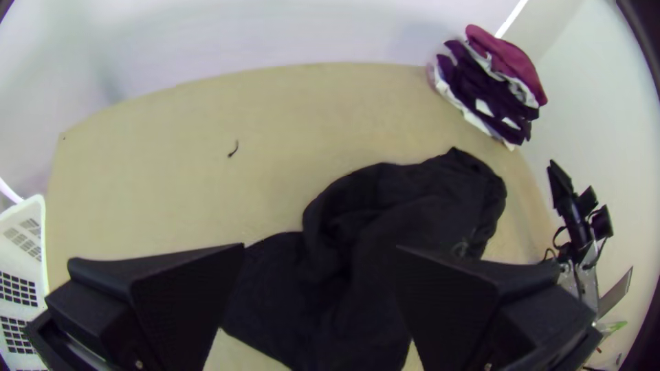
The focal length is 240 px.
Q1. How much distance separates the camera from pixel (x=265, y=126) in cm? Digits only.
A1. 37.0

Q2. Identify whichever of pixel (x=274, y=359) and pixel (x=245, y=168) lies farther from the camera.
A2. pixel (x=245, y=168)

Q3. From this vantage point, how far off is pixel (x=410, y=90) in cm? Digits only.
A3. 51.1

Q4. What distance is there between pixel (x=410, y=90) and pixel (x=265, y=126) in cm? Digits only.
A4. 37.3

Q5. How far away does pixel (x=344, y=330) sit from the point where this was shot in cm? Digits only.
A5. 20.0

